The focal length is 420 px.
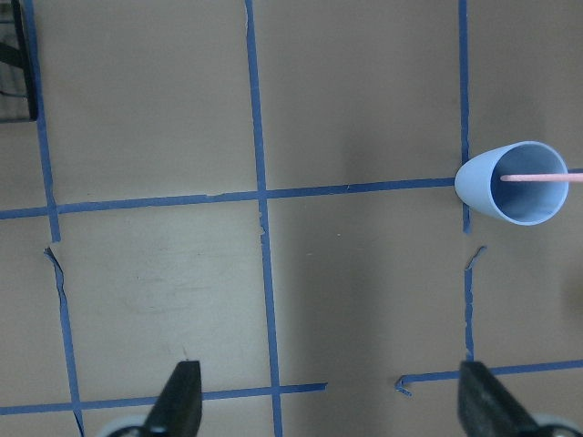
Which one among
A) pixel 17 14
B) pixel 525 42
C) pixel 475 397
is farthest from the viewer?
pixel 525 42

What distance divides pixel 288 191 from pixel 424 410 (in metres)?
0.316

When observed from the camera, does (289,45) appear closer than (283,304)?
Yes

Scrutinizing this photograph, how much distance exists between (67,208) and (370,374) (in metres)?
0.404

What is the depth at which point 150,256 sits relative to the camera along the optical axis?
1.602ft

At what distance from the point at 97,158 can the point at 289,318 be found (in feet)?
0.937

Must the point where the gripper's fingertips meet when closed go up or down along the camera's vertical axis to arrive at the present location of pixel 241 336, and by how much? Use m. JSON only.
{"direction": "down", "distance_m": 0.081}

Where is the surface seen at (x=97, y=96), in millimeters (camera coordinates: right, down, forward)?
(-217, -137, 467)

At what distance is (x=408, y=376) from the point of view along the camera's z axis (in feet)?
1.678

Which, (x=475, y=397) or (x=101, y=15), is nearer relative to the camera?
(x=475, y=397)

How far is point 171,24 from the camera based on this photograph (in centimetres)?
46.3

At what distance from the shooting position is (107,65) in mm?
464

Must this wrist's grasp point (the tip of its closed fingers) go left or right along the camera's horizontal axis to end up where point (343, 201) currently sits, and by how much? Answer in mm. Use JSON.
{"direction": "right", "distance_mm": 45}

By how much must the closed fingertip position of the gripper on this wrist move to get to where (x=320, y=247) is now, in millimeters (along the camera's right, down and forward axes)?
(18, -26, 334)

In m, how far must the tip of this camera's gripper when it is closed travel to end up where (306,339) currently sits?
0.355

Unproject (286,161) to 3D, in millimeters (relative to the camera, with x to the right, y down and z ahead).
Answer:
(-9, -67, 483)

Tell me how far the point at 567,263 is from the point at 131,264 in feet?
1.696

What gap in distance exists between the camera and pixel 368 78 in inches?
18.77

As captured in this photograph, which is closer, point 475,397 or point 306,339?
point 475,397

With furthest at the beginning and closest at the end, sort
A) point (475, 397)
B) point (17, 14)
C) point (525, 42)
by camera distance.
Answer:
point (525, 42)
point (17, 14)
point (475, 397)

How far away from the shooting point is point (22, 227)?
0.479 metres

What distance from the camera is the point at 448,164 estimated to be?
1.609ft

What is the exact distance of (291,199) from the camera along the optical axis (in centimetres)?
48.8

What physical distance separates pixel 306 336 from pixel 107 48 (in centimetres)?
39.6

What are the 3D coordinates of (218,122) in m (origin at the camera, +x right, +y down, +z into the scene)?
(-0.085, -0.110, 0.476)

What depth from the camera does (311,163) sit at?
1.589ft

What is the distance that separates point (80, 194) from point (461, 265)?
449mm
